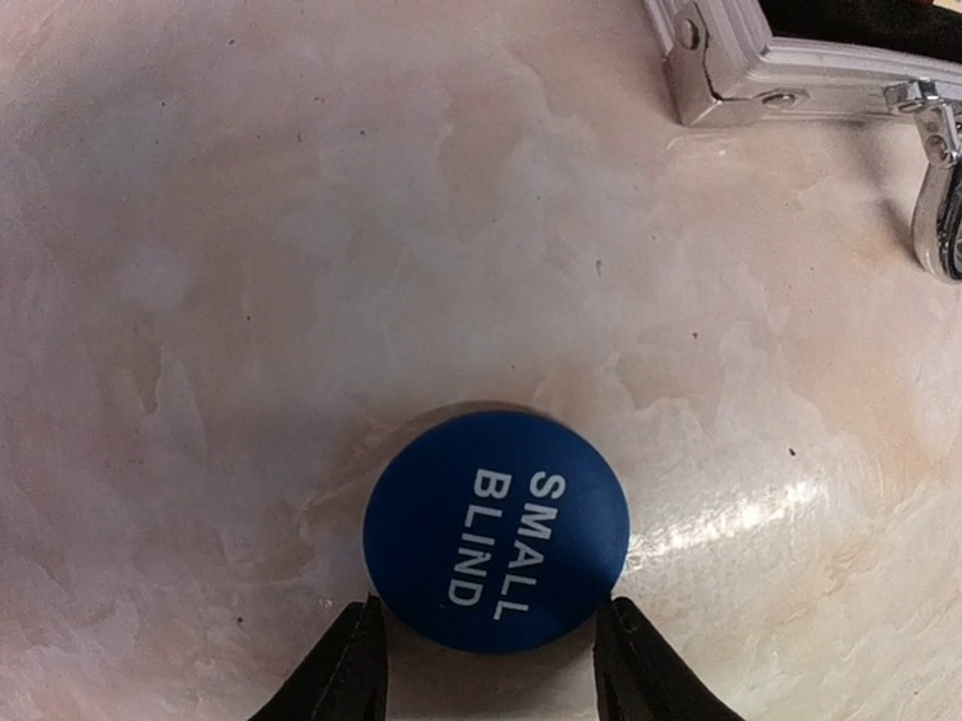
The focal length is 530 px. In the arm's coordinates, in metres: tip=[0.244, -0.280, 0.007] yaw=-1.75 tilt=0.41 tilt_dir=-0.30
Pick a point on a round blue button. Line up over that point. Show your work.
Round blue button: at (496, 521)
Where the gripper would land: (489, 624)
Error right in the picture ~ 0.001 m
Error up in the picture ~ 0.022 m
Picture right, in the arm's axes = (cos(yaw), sin(yaw)) = (cos(-1.75), sin(-1.75)) = (-0.178, -0.984)
Picture up, in the arm's axes = (-sin(yaw), cos(yaw)) = (0.984, -0.178)
Move = error right * picture right + error up * picture up = 0.001 * (-0.178, -0.984) + 0.022 * (0.984, -0.178) = (0.021, -0.005) m
Target = tip + move = (0.244, -0.280) + (0.021, -0.005) = (0.265, -0.285) m
Distance to move = sqrt(0.021**2 + (-0.005)**2) = 0.022 m
Lined up before moving (within 0.02 m)? 0.022 >= 0.02, so no
